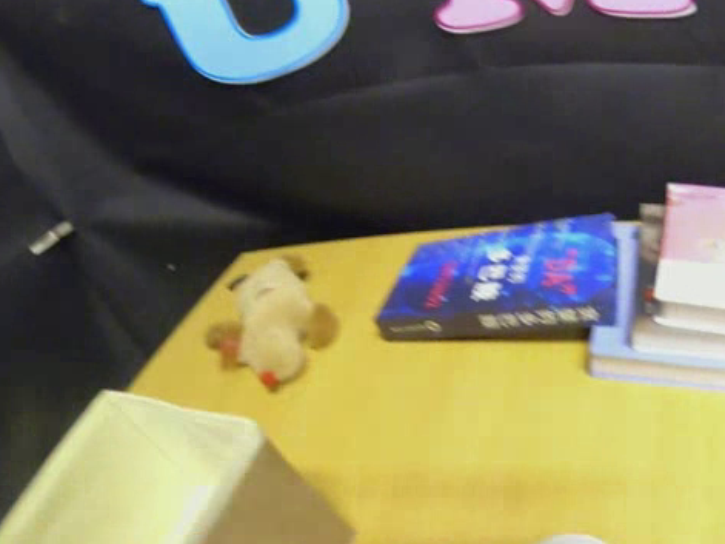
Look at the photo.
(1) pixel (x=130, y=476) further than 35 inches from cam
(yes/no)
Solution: No.
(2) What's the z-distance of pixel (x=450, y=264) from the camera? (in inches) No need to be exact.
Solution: About 24 inches.
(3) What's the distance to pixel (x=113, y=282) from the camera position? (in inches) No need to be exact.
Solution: About 45 inches.
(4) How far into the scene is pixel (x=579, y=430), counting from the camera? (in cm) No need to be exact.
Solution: About 38 centimetres.
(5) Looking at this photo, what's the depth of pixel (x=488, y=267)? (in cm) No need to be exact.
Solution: About 57 centimetres.
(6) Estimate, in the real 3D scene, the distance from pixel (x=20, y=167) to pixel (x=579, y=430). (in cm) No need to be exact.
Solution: About 128 centimetres.
